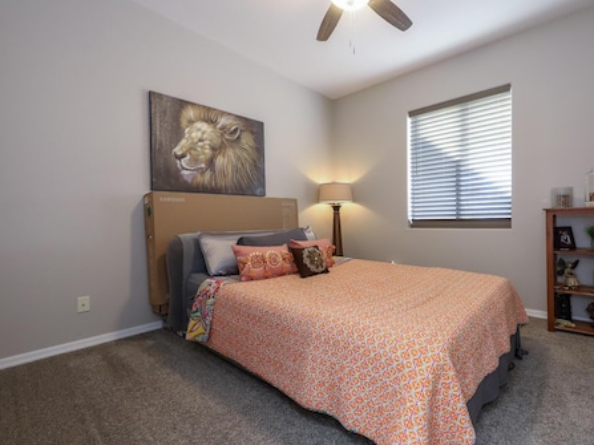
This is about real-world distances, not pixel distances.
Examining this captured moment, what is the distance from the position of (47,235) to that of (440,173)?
3.56m

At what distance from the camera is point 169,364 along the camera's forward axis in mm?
2212

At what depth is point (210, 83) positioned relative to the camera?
3.22 m

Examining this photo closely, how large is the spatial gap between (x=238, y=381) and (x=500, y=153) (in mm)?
3066

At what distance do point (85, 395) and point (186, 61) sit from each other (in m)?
2.77

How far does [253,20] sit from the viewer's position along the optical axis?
2815 millimetres

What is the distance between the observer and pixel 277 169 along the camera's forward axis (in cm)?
378

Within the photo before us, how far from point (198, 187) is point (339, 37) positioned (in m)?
2.01

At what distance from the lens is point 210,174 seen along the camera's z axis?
317cm

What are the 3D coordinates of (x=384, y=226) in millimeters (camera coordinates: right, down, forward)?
(1194, 54, 3756)

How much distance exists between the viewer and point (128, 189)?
2.79m

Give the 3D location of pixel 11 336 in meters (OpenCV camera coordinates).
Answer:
(-1.84, 0.76, 2.35)

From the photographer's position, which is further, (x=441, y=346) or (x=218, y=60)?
(x=218, y=60)

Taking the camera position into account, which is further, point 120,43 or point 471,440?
point 120,43

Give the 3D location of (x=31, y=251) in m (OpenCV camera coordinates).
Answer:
(-1.77, 0.20, 2.40)

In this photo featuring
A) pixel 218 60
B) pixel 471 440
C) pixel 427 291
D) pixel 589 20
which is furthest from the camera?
pixel 218 60

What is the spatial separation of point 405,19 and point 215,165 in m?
2.15

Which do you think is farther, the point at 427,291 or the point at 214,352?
the point at 214,352

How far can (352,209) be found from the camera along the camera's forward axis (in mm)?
4166

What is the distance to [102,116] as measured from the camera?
2678 mm

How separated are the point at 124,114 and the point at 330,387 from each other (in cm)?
268

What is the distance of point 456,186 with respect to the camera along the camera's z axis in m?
3.09

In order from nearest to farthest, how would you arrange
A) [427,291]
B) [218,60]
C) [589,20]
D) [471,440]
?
[471,440] < [427,291] < [589,20] < [218,60]
